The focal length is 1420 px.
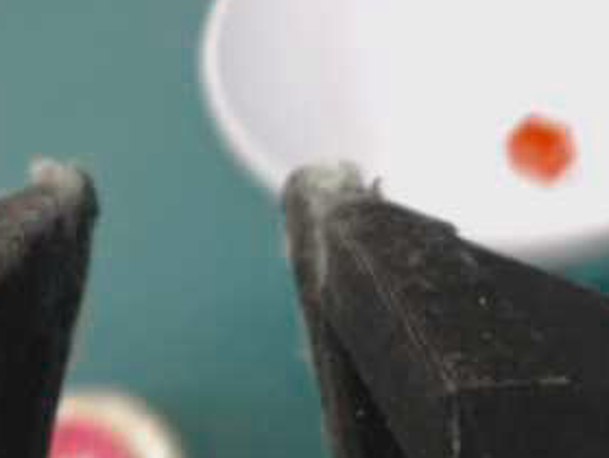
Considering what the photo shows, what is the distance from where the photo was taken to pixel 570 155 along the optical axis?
41.8 centimetres

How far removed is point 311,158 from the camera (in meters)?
0.397

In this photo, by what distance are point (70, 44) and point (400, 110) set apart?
0.446 feet

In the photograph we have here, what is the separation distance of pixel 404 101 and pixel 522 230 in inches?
2.33

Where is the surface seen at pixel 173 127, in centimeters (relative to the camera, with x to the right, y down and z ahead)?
(-4.3, -3.4, 47.0)

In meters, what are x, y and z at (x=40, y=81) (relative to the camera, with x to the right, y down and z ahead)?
(-0.093, -0.052, 0.496)

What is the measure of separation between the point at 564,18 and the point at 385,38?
0.181 feet

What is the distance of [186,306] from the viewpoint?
16.48 inches

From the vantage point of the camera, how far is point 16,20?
0.521m

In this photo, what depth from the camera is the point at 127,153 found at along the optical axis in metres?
0.465

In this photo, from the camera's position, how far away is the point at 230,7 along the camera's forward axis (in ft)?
1.323

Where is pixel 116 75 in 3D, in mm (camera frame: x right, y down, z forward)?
(-66, -54, 492)

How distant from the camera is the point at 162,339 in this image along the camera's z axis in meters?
0.411

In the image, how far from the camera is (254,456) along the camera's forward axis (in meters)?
0.381

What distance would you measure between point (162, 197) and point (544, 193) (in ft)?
0.390

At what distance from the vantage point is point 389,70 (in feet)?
1.454
